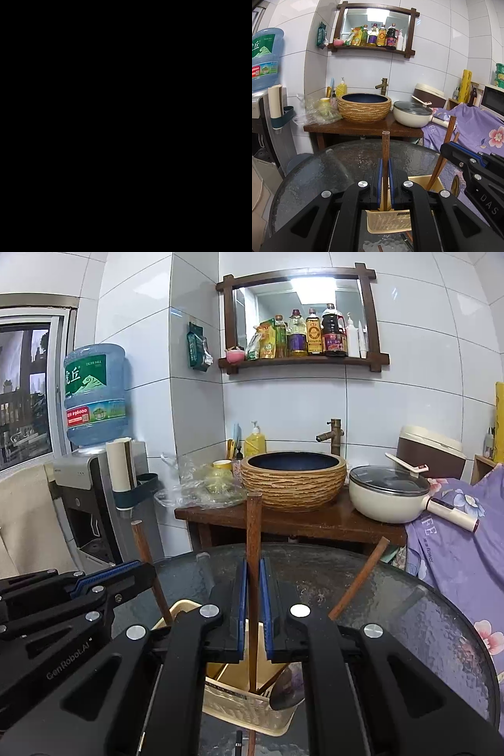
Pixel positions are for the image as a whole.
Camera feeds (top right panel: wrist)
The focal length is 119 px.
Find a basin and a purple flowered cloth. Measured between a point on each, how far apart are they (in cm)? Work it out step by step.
Basin: pixel (364, 108), depth ≈ 67.8 cm
Purple flowered cloth: pixel (483, 132), depth ≈ 68.3 cm
Gap in the image plane ≈ 87.9 cm
Depth gap = 68.3 − 67.8 = 0.5 cm
Straight-line distance = √(gap in the image plane² + depth gap²) = √(87.9² + 0.5²) = 87.9 cm
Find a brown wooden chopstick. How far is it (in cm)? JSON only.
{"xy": [385, 147], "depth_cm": 10.9}
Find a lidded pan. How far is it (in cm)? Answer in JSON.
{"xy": [412, 114], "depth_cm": 71.9}
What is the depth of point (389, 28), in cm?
72.6
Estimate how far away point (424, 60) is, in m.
0.97
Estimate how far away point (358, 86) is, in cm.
101.4
